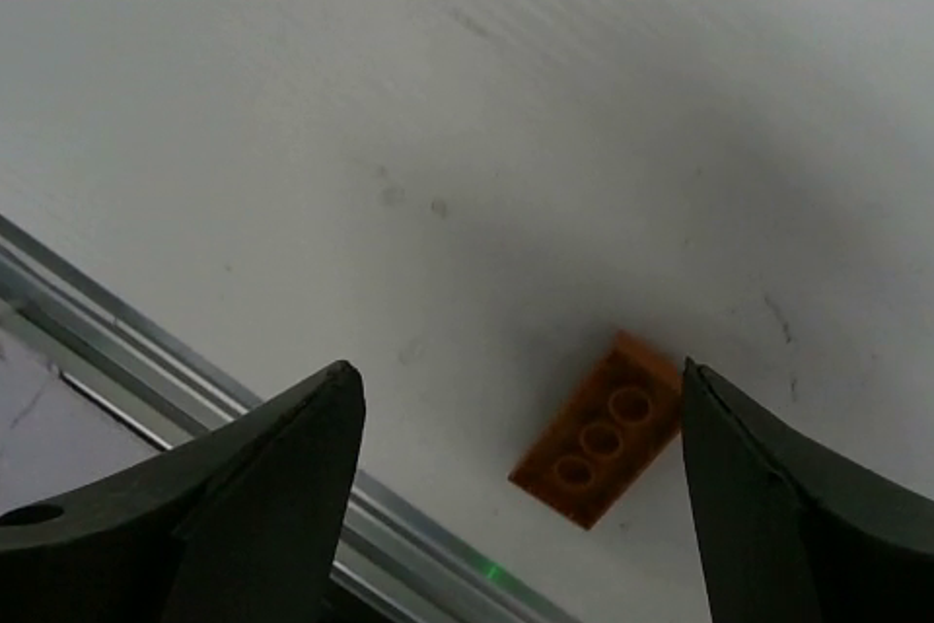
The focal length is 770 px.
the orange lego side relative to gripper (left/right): right
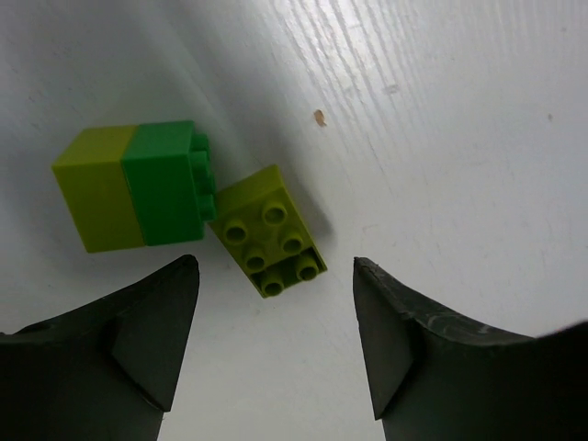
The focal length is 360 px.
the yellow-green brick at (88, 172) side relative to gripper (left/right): left
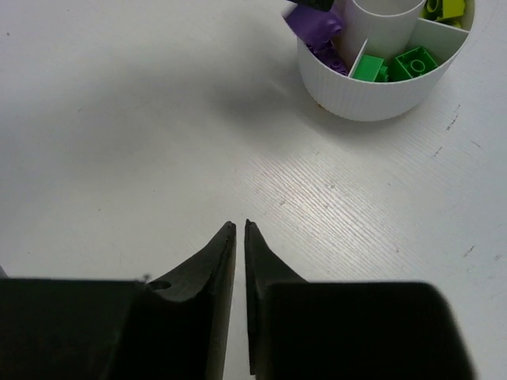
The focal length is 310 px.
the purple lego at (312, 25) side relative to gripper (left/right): right
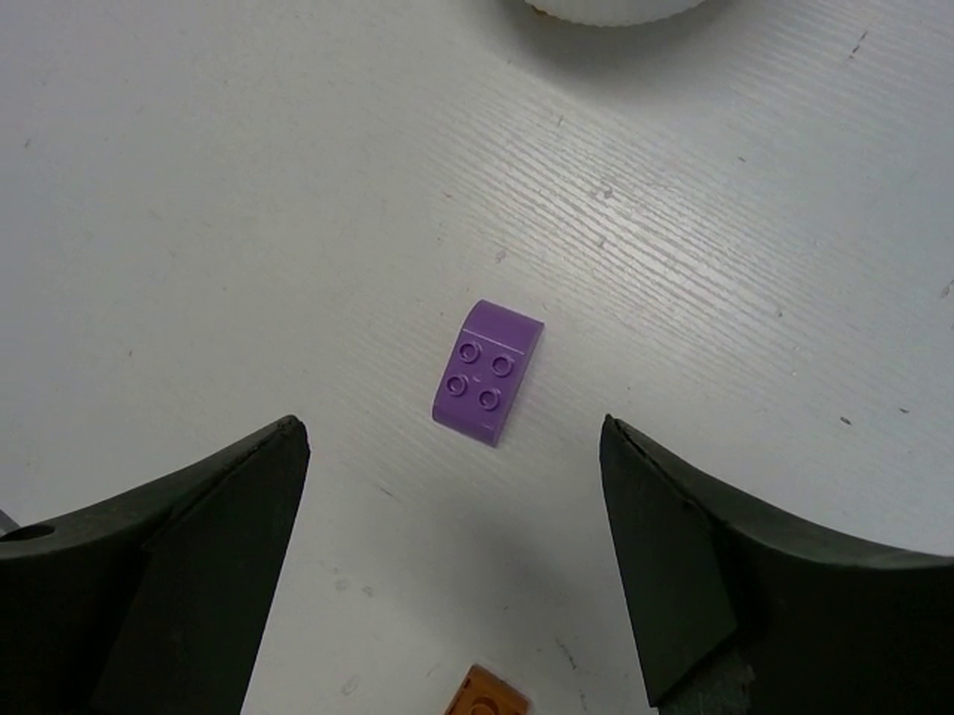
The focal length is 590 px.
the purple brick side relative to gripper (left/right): right
